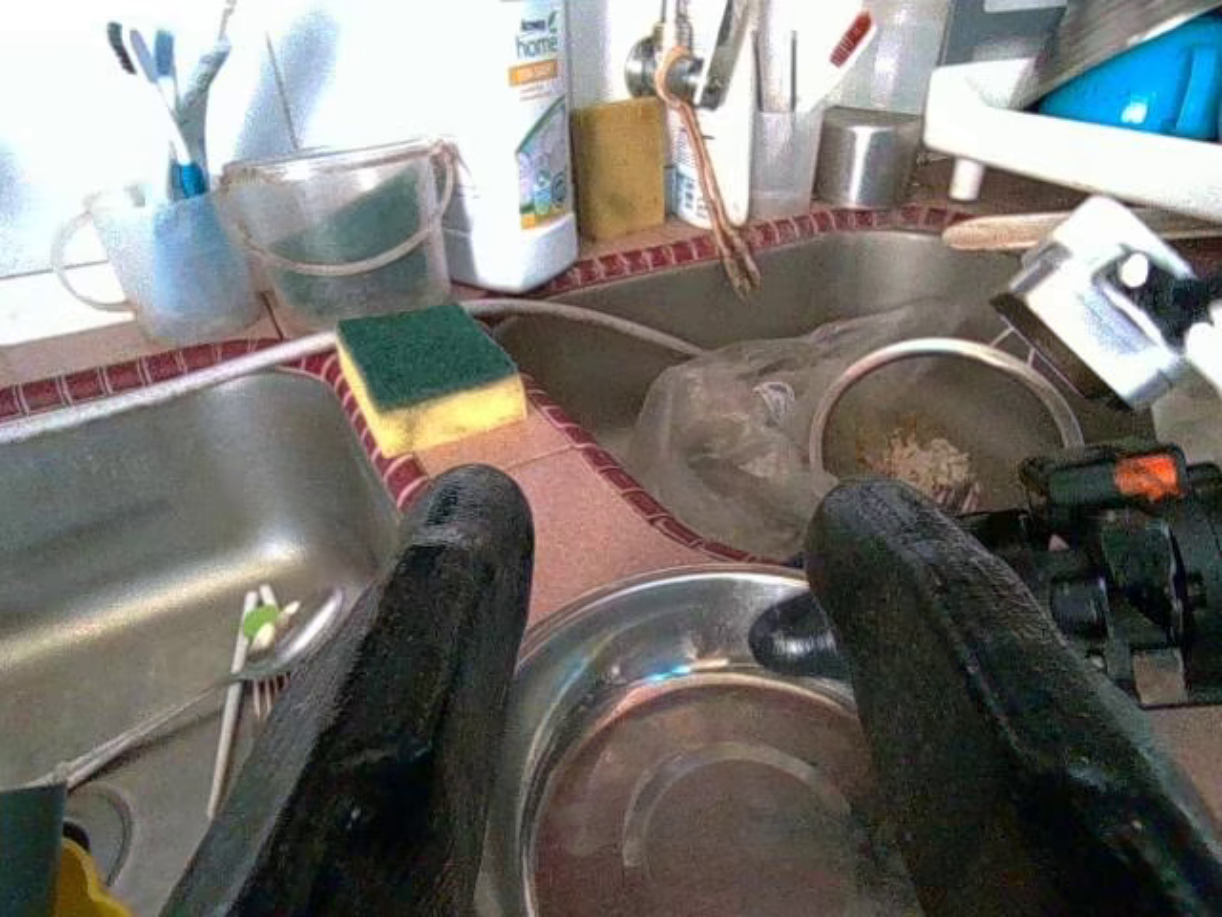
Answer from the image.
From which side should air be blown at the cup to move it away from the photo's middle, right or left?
right
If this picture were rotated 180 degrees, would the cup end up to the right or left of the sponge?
right
